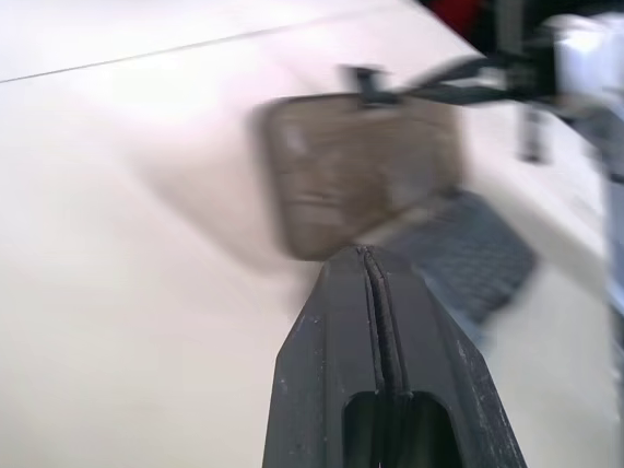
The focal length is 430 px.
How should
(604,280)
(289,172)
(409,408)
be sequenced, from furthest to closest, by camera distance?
(604,280) → (289,172) → (409,408)

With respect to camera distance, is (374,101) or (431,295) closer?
(431,295)

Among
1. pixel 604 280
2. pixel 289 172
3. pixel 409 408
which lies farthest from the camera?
pixel 604 280

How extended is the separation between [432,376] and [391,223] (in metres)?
0.213

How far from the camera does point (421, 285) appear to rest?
77 mm

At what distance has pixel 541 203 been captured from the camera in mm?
432

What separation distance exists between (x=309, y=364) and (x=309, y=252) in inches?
6.55

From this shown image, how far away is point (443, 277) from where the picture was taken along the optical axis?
259 millimetres

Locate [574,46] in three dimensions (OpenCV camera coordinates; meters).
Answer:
(0.171, -0.123, 0.273)

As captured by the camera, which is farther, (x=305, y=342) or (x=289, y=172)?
(x=289, y=172)

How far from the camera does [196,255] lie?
198 millimetres

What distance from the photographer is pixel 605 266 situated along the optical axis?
41.5cm

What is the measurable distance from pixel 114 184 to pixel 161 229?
0.103 ft

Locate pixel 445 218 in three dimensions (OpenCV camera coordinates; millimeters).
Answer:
(93, -11, 300)

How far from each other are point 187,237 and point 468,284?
6.73 inches

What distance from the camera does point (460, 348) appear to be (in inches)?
2.65

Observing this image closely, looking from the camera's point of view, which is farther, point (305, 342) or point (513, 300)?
point (513, 300)

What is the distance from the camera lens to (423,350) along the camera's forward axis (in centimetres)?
6.5

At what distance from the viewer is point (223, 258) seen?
204 millimetres

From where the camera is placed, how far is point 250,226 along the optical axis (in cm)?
22.3

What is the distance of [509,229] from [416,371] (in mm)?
311

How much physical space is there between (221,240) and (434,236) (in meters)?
0.142

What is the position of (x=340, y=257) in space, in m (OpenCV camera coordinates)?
(0.006, 0.005, 0.090)
